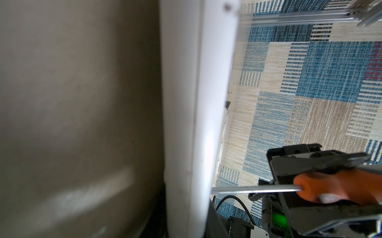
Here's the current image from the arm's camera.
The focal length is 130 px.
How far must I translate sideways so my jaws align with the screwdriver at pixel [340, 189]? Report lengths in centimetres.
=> right by 12.1
